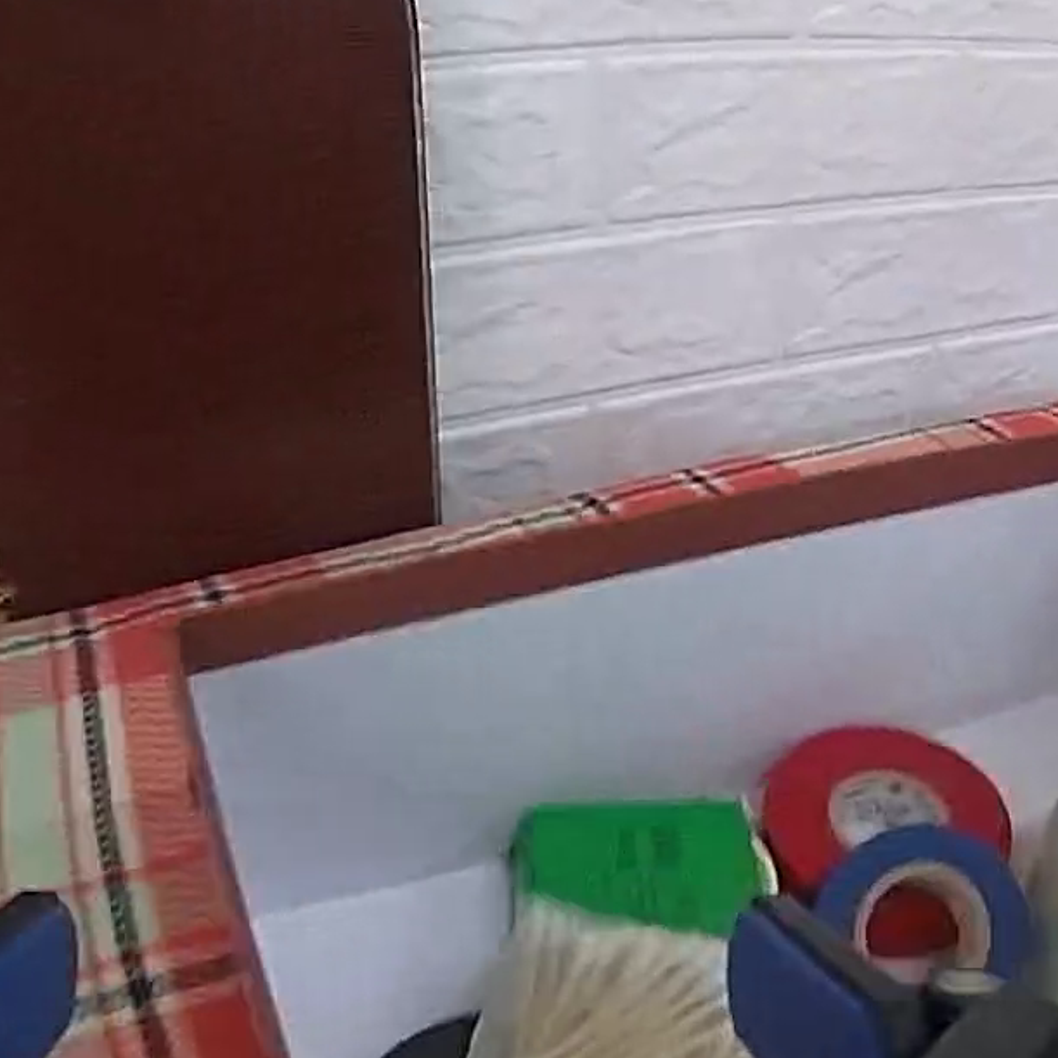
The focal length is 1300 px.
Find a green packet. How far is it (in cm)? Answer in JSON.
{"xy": [631, 861], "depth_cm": 30.5}
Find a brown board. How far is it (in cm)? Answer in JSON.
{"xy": [120, 262], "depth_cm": 38.9}
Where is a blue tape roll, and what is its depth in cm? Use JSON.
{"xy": [922, 913], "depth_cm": 28.1}
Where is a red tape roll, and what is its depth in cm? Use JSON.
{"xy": [878, 792], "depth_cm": 31.9}
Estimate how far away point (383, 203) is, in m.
0.409
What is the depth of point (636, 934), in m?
0.256
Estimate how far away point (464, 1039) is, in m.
0.268
